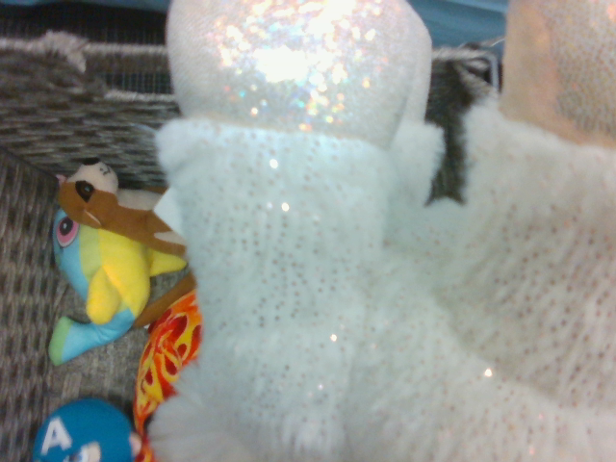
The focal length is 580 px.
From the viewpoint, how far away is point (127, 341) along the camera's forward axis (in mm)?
534

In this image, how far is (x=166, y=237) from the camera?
0.48 m

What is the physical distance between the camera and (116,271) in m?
0.49

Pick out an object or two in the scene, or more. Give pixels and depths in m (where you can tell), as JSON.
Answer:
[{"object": "yellow-and-blue plush", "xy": [105, 279], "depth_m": 0.491}, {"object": "stuffed toy", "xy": [318, 289]}, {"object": "basket", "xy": [59, 115]}]
